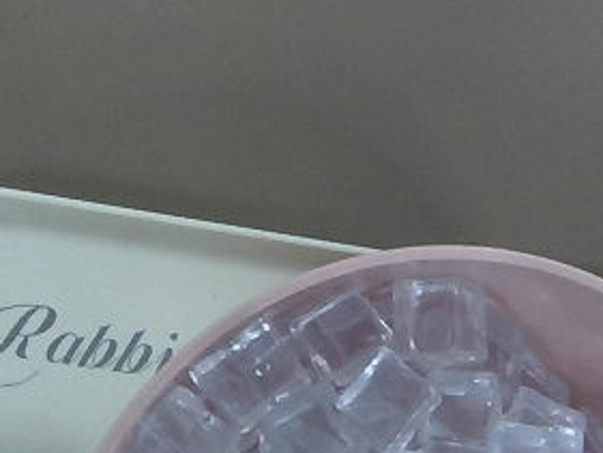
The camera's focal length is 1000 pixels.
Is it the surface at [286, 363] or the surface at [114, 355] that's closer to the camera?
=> surface at [286, 363]
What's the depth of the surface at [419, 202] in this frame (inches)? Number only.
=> 13.7
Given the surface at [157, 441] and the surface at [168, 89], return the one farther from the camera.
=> surface at [168, 89]
